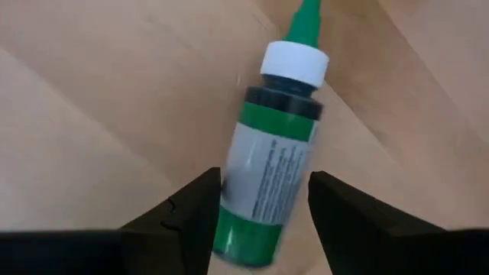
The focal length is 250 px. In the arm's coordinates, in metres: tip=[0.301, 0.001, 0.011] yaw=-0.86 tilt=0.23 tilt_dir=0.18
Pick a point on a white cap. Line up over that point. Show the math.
White cap: at (294, 61)
Spot straight below the gripper: (267, 178)
Offset right in the picture ≈ 0.008 m
Offset up in the picture ≈ 0.048 m
Picture right, in the arm's axes = (cos(yaw), sin(yaw)) = (cos(-0.86), sin(-0.86)) = (0.652, -0.758)
Picture up, in the arm's axes = (-sin(yaw), cos(yaw)) = (0.758, 0.652)
Move = offset right × picture right + offset up × picture up = 0.008 × (0.652, -0.758) + 0.048 × (0.758, 0.652) = (0.042, 0.025) m
Goal = tip + move = (0.301, 0.001) + (0.042, 0.025) = (0.343, 0.026) m
Distance to move = √(0.042² + 0.025²) = 0.049 m
Lined up before the move (within 0.02 m)? 0.049 ≥ 0.02, so no
